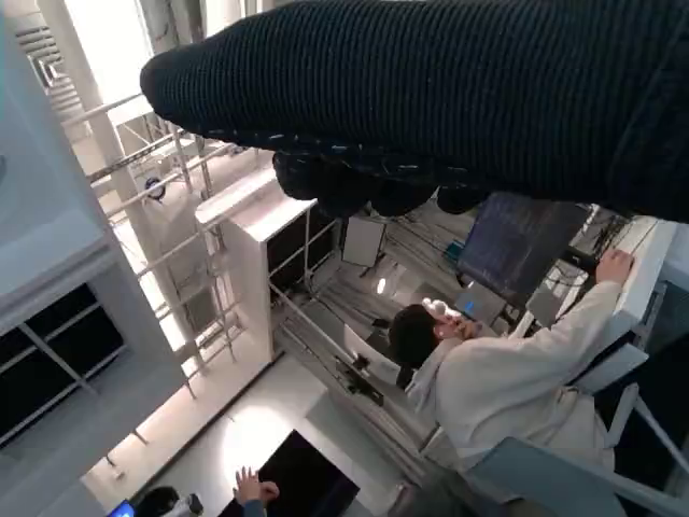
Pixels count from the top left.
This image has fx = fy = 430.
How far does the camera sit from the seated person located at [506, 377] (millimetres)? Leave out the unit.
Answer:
1040
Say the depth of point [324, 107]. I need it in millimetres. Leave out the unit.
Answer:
71
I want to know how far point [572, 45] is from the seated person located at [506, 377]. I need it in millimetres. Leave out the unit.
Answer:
1098
